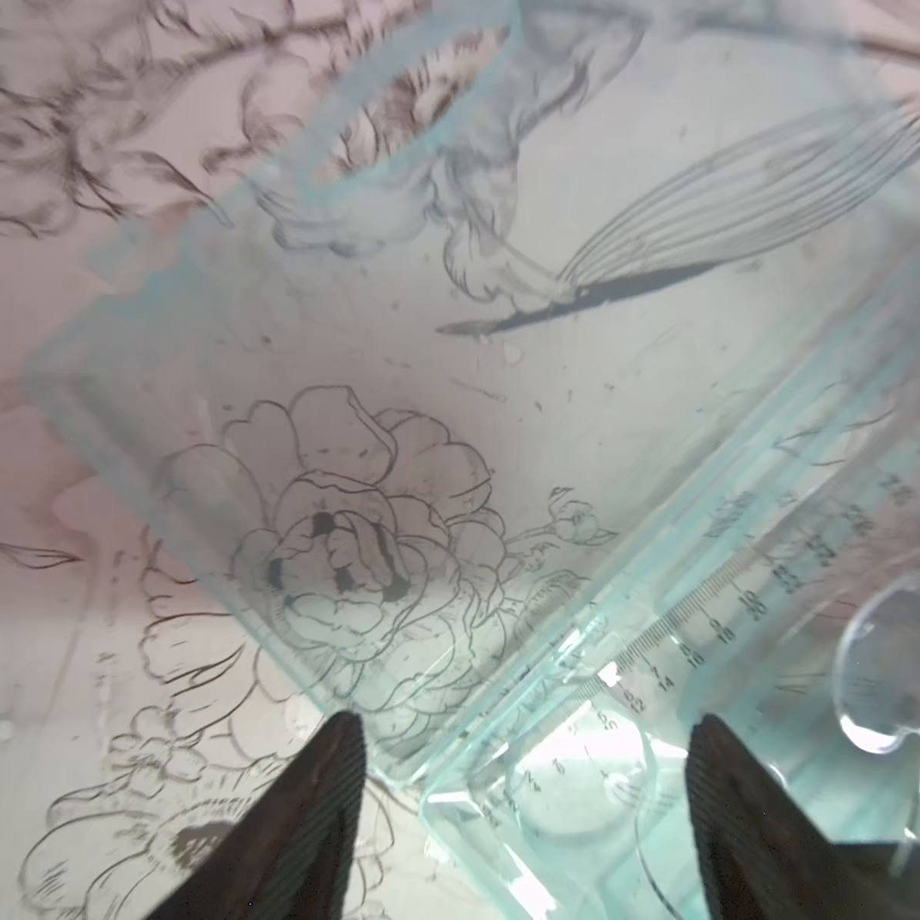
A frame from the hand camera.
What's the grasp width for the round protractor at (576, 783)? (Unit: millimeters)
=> Approx. 47 millimeters.
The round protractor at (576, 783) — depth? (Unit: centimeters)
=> Approx. 16.4 centimeters.
